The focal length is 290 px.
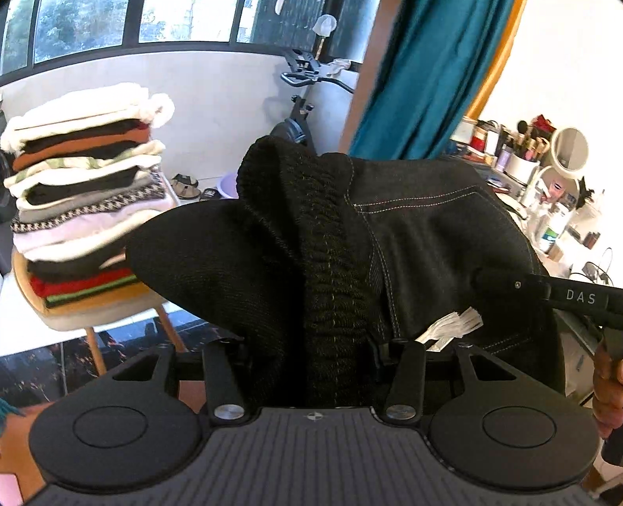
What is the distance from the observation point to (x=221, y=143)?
2006 mm

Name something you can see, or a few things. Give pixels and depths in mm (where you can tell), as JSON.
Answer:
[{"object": "chair", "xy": [96, 312], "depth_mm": 610}, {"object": "black denim trousers", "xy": [411, 241]}, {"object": "white care tag", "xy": [450, 326]}, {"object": "ribbed elastic waistband", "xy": [332, 280], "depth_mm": 110}]

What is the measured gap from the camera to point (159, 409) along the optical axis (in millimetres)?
55

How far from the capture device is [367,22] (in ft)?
5.283

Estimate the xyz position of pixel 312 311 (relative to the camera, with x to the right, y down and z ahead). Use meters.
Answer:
(0.000, 0.021, 0.105)

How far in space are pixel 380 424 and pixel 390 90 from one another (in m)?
0.808

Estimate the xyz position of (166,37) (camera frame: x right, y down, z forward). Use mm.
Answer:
(-980, -1442, 1363)

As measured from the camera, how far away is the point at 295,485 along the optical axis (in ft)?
0.127

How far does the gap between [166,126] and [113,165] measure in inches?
53.67

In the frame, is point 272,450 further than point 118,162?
No

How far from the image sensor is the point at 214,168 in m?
2.109

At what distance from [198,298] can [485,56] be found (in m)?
0.918

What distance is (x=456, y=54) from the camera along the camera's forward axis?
0.576m

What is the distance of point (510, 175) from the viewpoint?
33.89 inches

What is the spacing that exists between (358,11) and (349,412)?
8.201 ft

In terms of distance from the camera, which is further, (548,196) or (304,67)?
(304,67)

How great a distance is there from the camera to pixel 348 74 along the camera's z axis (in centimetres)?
175.0

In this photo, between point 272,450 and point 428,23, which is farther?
point 428,23
